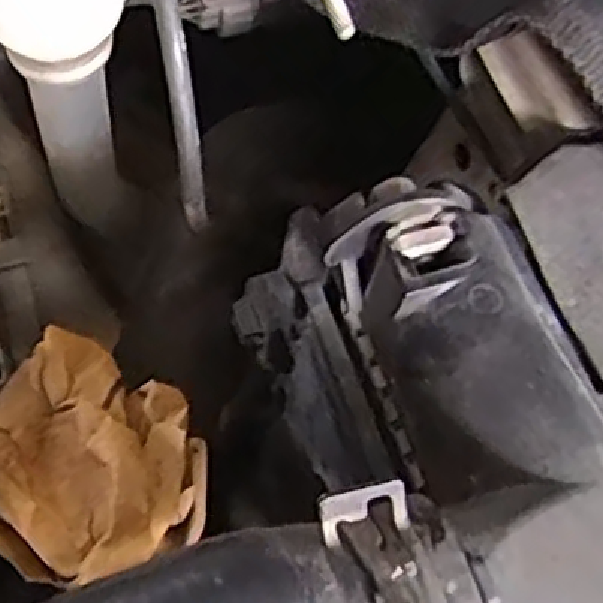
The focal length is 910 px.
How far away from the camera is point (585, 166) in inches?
10.33

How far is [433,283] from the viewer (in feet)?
0.770

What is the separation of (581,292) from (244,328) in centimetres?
11.3

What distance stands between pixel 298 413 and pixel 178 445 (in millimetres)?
45

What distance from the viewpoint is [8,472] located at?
290 millimetres

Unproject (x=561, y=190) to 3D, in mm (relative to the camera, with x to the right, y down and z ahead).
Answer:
(68, -29, 256)

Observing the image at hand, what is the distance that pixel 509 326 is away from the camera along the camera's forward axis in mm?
231

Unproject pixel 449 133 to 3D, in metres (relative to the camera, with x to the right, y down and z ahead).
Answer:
(0.051, -0.059, 0.336)

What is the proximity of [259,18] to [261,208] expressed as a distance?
109mm

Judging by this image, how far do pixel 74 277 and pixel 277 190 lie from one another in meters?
0.170

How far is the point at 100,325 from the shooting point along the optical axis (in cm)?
51.7

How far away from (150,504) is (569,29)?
17.6cm

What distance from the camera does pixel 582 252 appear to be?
0.815 feet

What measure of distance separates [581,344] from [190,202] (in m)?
0.140

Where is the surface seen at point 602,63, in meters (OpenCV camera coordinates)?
(0.079, -0.063, 0.260)

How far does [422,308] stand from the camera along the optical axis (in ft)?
0.776

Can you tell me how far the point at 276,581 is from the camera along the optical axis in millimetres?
180

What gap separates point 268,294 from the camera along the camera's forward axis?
305 mm
